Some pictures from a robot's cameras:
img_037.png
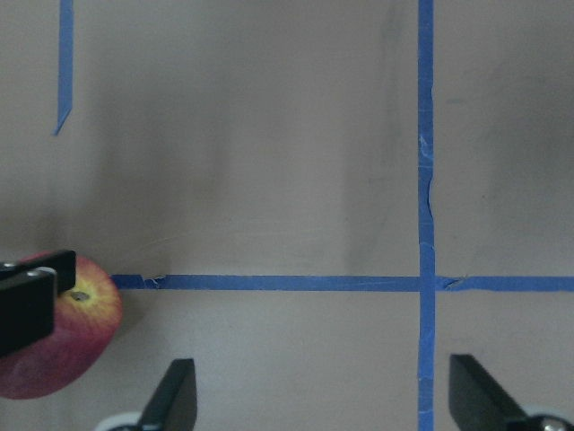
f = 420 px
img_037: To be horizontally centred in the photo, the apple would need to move right.
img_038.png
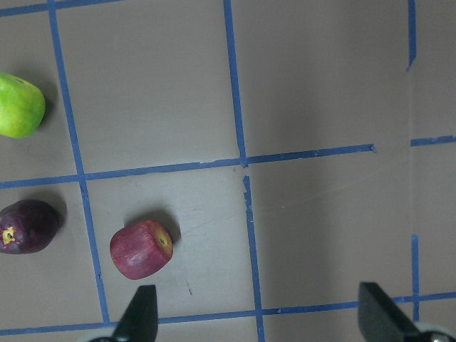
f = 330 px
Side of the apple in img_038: left.
